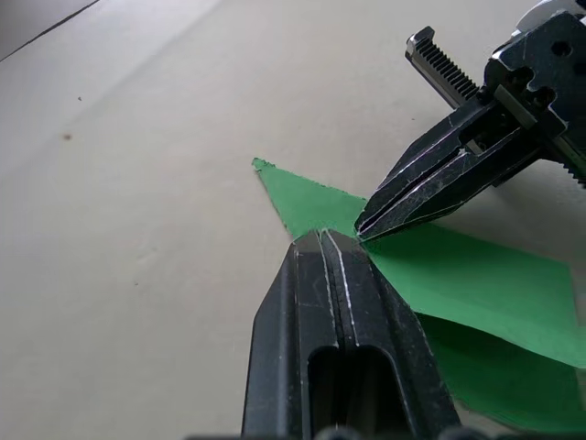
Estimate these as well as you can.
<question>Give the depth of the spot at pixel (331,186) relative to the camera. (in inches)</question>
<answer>The spot at pixel (331,186) sits about 5.9 inches away.</answer>
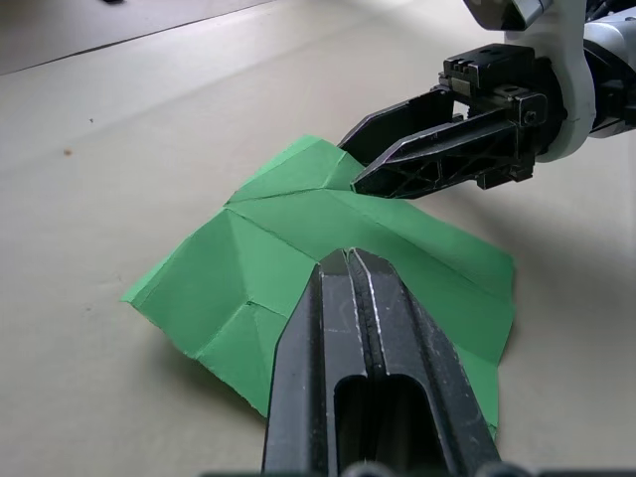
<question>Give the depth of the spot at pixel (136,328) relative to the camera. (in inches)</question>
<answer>The spot at pixel (136,328) sits about 5.6 inches away.</answer>
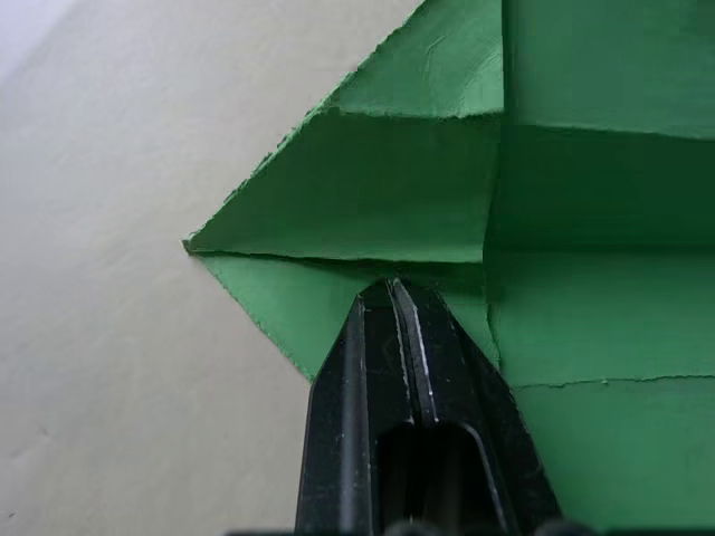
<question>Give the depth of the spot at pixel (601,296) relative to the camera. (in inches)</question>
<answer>The spot at pixel (601,296) sits about 4.0 inches away.</answer>
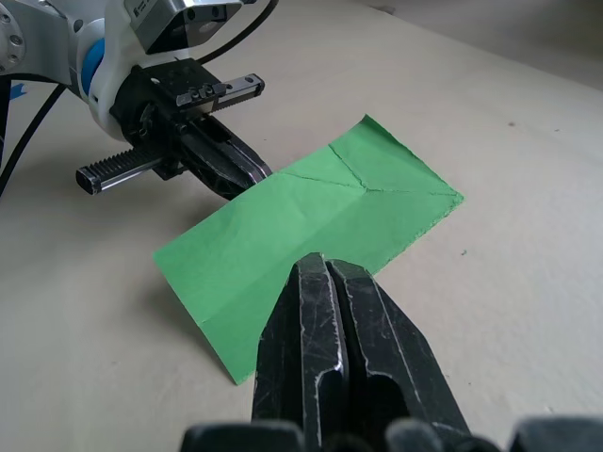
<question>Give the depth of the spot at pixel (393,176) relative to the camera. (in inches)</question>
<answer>The spot at pixel (393,176) sits about 8.3 inches away.</answer>
